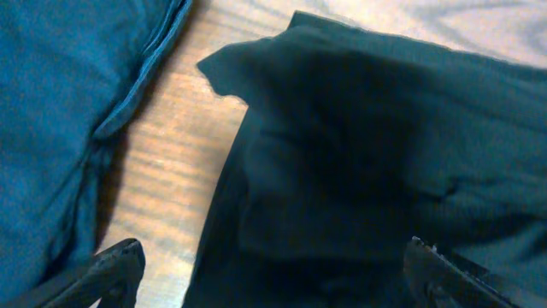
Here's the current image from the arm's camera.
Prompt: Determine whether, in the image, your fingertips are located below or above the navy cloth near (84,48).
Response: below

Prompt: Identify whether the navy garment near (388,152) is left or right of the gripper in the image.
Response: right

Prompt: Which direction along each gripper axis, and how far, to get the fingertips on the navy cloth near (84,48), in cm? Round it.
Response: left by 12 cm, up by 6 cm, forward by 11 cm

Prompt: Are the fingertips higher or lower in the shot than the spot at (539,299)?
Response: higher

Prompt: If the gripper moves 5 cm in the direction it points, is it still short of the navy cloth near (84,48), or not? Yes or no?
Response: yes

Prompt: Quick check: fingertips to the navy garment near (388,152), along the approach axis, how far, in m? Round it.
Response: 0.12 m

